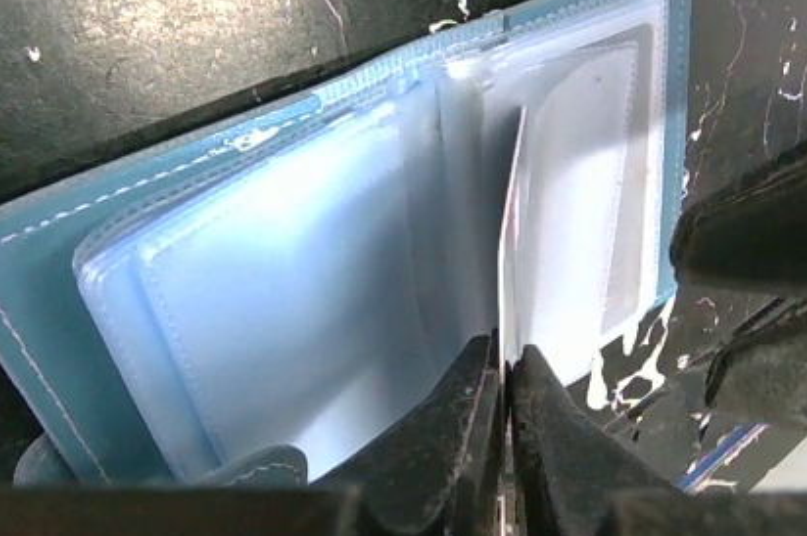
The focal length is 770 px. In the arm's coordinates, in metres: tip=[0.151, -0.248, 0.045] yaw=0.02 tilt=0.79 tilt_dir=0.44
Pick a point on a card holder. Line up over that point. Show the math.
Card holder: pixel (247, 288)
Going straight down, the gripper lands at: (443, 308)
Error right in the picture ≈ -0.040 m
Error up in the picture ≈ 0.028 m
Picture right, in the arm's axes = (cos(yaw), sin(yaw)) = (cos(0.02), sin(0.02)) = (1.000, 0.020)
Picture up, in the arm's axes = (-sin(yaw), cos(yaw)) = (-0.020, 1.000)
Move = error right * picture right + error up * picture up = -0.040 * (1.000, 0.020) + 0.028 * (-0.020, 1.000) = (-0.041, 0.027) m
Target = tip + move = (0.151, -0.248) + (-0.041, 0.027) = (0.110, -0.221) m
Distance to move = sqrt((-0.041)^2 + 0.027^2) = 0.049 m
Lined up to begin with (within 0.02 m)? 0.049 >= 0.02, so no
